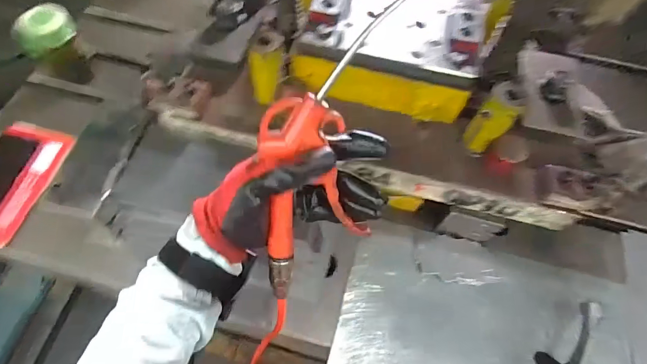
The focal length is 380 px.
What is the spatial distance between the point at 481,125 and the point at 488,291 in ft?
0.804

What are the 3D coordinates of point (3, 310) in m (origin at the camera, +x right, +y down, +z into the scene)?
(-0.978, 0.392, 1.120)

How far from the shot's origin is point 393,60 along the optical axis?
47.9 centimetres

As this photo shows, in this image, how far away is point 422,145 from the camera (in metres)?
0.519

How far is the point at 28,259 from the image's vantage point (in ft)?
1.909

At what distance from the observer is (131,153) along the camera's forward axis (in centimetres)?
49.7

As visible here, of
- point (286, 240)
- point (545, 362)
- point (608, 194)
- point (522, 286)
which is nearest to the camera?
point (286, 240)

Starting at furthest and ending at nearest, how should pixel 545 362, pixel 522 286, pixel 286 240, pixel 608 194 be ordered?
1. pixel 522 286
2. pixel 545 362
3. pixel 608 194
4. pixel 286 240

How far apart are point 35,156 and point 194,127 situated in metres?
0.304

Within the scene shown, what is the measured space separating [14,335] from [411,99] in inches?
56.91

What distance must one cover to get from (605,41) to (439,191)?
1039 millimetres

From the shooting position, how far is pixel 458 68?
18.56 inches

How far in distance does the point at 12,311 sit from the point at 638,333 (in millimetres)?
1567

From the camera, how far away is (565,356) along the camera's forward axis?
49.7 centimetres

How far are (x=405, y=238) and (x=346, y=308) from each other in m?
0.141

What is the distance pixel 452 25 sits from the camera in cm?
50.0

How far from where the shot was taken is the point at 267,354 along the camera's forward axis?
3.883 feet

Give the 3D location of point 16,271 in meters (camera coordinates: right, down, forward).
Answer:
(-0.969, 0.282, 1.159)

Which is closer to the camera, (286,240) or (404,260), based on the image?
(286,240)

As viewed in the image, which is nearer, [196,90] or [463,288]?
[196,90]

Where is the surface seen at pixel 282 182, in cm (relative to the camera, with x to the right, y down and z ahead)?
(-3.0, 0.0, 27.6)

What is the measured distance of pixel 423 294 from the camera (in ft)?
1.813

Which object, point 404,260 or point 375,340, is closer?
point 375,340
